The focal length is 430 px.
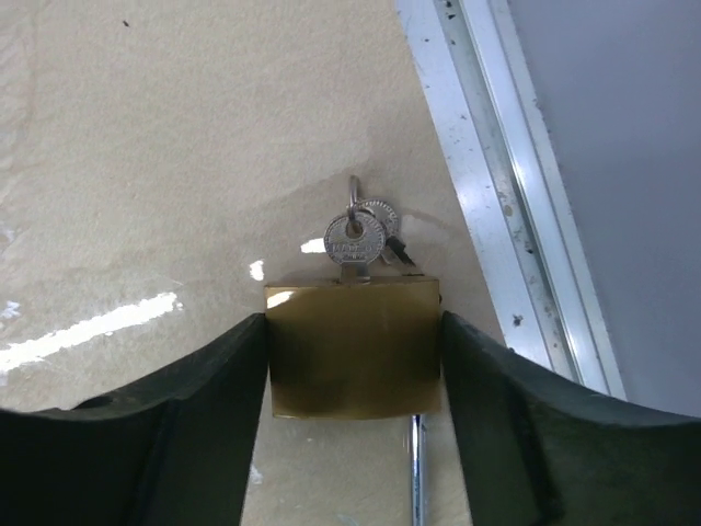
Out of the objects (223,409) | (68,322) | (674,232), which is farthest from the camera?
(68,322)

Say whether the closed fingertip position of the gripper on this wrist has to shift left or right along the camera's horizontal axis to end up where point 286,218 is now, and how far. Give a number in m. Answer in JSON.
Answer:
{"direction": "left", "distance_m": 0.024}

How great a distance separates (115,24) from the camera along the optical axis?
14.2 cm

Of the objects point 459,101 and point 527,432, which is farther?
point 459,101

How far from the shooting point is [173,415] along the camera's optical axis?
72 mm

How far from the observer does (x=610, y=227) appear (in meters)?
0.153

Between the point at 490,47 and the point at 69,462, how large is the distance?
6.64 inches

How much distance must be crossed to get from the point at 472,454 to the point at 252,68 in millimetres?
137

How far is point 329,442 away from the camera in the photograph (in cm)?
16.0

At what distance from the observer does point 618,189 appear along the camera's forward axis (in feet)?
0.479

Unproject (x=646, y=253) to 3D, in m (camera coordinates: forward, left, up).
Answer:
(0.145, -0.098, 0.005)

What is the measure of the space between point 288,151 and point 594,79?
10.6 centimetres

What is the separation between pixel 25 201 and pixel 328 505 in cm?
15.5

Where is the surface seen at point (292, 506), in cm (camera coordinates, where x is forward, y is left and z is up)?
(16.3, 2.5, -9.0)

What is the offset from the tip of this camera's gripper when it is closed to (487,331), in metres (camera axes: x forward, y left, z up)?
(0.006, -0.048, -0.004)

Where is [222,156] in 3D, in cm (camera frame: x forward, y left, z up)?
(14.8, 4.7, 3.9)

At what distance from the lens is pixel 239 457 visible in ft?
0.367

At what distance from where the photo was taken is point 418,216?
0.494ft

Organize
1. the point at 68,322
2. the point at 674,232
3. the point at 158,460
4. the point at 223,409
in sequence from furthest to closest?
1. the point at 68,322
2. the point at 674,232
3. the point at 223,409
4. the point at 158,460

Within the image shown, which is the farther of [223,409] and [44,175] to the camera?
[44,175]

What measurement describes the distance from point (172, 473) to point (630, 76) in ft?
0.522

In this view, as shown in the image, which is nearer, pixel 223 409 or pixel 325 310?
pixel 223 409

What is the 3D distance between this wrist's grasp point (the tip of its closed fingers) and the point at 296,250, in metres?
0.032

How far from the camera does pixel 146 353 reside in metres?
0.155

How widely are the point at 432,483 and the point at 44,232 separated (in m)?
0.168

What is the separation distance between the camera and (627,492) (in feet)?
0.171

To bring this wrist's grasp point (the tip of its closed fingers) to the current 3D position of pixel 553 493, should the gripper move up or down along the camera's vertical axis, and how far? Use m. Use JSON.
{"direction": "down", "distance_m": 0.017}
